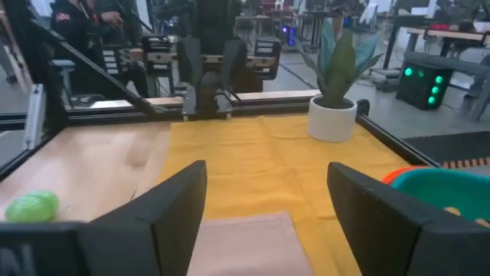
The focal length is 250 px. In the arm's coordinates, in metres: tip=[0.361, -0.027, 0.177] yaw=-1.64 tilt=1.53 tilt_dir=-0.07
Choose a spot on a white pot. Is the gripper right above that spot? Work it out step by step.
White pot: at (331, 122)
Going straight down, the gripper lands: below the picture
Error right in the picture ≈ 0.163 m
Error up in the picture ≈ 0.382 m
Picture right, in the arm's axes = (cos(yaw), sin(yaw)) = (cos(-1.64), sin(-1.64)) = (-0.069, -0.998)
Picture up, in the arm's axes = (-sin(yaw), cos(yaw)) = (0.998, -0.069)
Move = error right × picture right + error up × picture up = 0.163 × (-0.069, -0.998) + 0.382 × (0.998, -0.069) = (0.370, -0.189) m
Goal = tip + move = (0.361, -0.027) + (0.370, -0.189) = (0.731, -0.216) m
Distance to move = √(0.370² + (-0.189)²) = 0.415 m
Lined up (within 0.02 m)? 0.415 ≥ 0.02, so no
